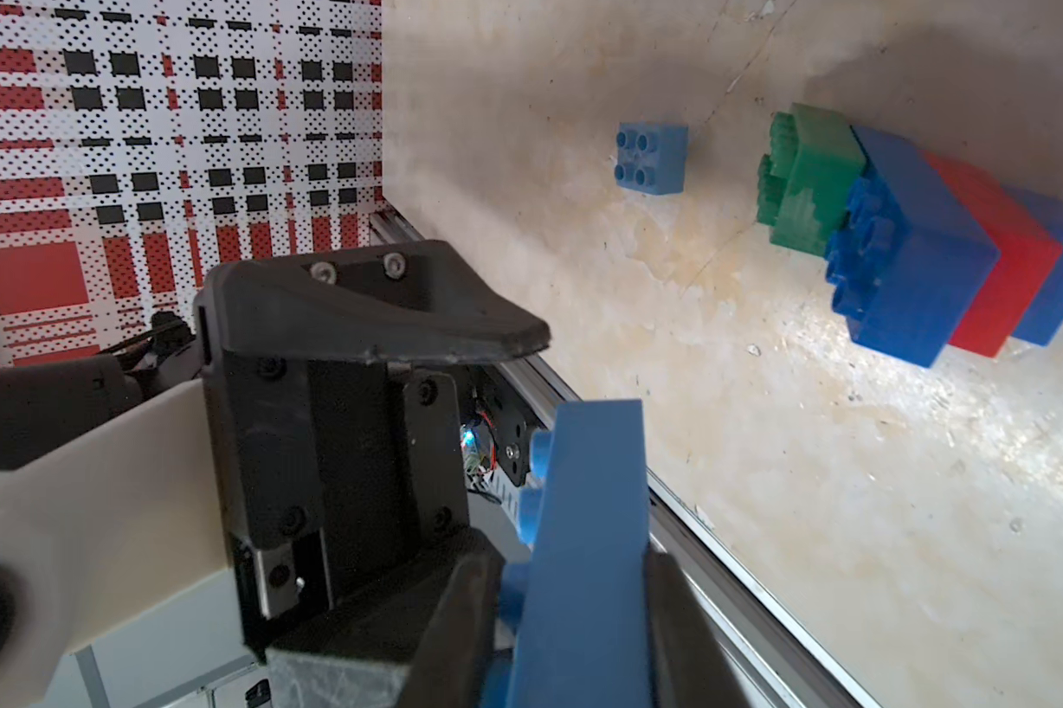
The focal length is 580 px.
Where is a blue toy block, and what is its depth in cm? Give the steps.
Pixel: (911, 254)
Endpoints: (835, 234), (992, 267)
Size in the image = √((992 − 835)² + (267 − 234)²) = 160 px
Real size ≈ 3.9 cm
Distance = focal length × real size ÷ size in the image = 580 × 3.9 ÷ 160 = 14.1 cm
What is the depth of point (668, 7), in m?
0.294
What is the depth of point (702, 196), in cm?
29.3
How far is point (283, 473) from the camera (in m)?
0.149
